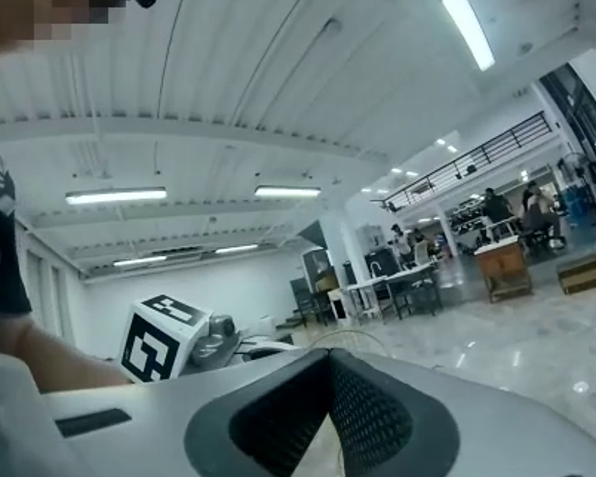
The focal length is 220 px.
**Question:** Which has more distance from the camera: the surface at column 487, row 288 or the surface at column 175, row 341?
**Answer:** the surface at column 487, row 288

**Question:** Which has more distance from the camera: the surface at column 444, row 64 or the surface at column 217, row 298?
**Answer:** the surface at column 217, row 298

**Question:** Which has more distance from the camera: the surface at column 220, row 190 or the surface at column 199, row 119?
**Answer:** the surface at column 220, row 190

**Question:** What's the distance from my viewpoint to the surface at column 276, row 179?
**Answer:** 3.82 m

